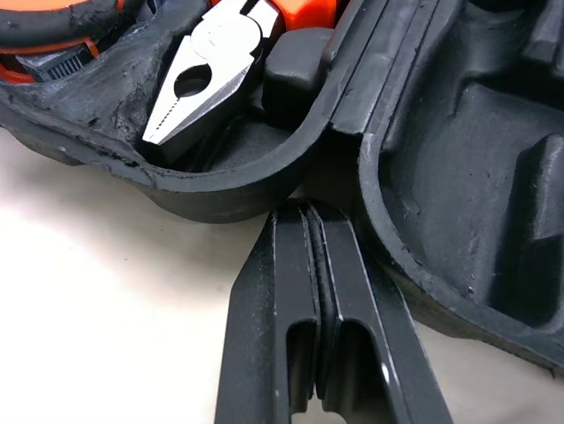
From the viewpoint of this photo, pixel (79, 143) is 7 cm away.
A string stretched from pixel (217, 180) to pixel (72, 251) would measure 6 cm.
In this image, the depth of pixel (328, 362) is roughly 6 cm.
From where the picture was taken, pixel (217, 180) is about 7 cm away.
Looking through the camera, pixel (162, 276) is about 9 cm away.
